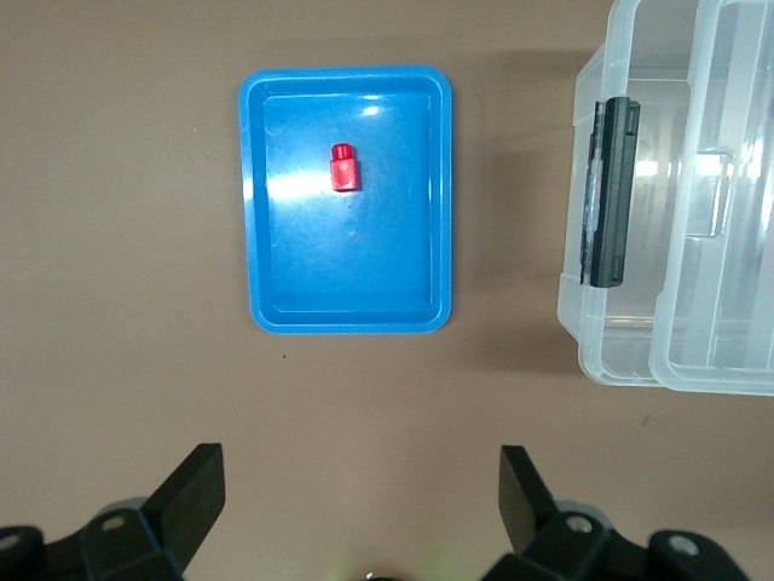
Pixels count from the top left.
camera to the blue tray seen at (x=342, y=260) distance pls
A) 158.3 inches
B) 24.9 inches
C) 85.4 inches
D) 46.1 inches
B
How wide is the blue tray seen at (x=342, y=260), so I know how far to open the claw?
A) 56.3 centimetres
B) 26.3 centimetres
B
